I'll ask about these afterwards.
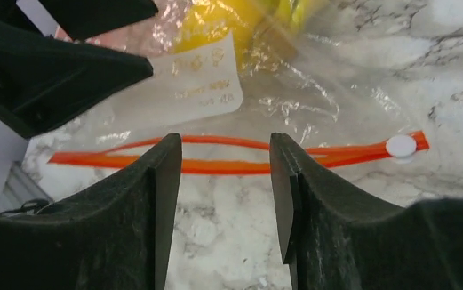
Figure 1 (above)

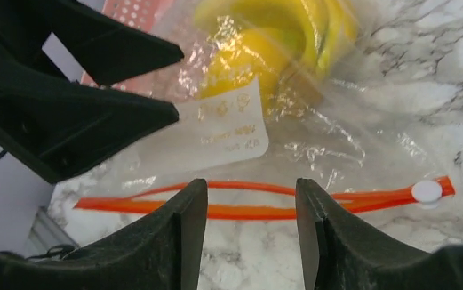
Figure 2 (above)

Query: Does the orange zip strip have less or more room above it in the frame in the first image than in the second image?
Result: less
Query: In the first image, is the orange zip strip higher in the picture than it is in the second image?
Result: yes
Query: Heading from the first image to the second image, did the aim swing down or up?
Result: up
